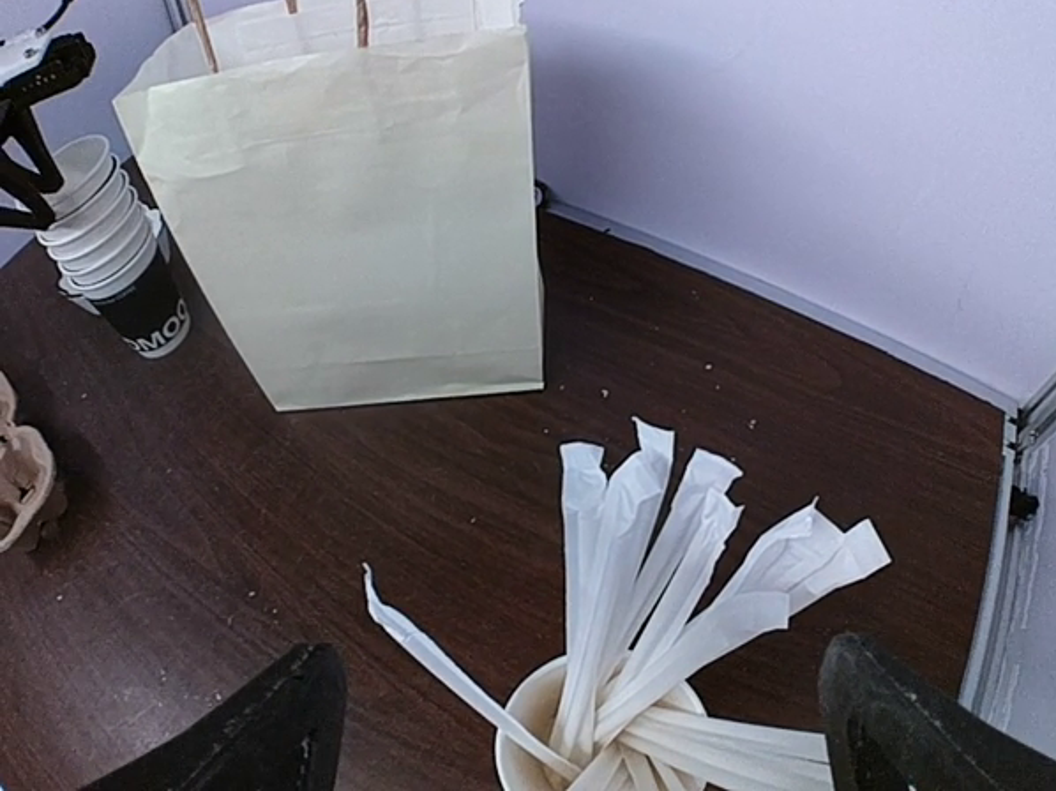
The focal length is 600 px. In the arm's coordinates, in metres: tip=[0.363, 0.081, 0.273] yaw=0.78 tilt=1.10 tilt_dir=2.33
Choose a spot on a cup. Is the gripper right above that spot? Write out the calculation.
Cup: at (535, 698)
Where the gripper would land: (567, 739)
Offset right in the picture ≈ -0.014 m
Offset up in the picture ≈ 0.018 m
Picture right, in the arm's axes = (cos(yaw), sin(yaw)) = (cos(0.78), sin(0.78)) = (0.711, 0.703)
Picture up, in the arm's axes = (-sin(yaw), cos(yaw)) = (-0.703, 0.711)
Move = offset right * picture right + offset up * picture up = -0.014 * (0.711, 0.703) + 0.018 * (-0.703, 0.711) = (-0.023, 0.003) m
Target = tip + move = (0.363, 0.081) + (-0.023, 0.003) = (0.340, 0.084) m
Distance to move = sqrt((-0.023)^2 + 0.003^2) = 0.023 m
Lined up (within 0.02 m)? 0.023 >= 0.02, so no
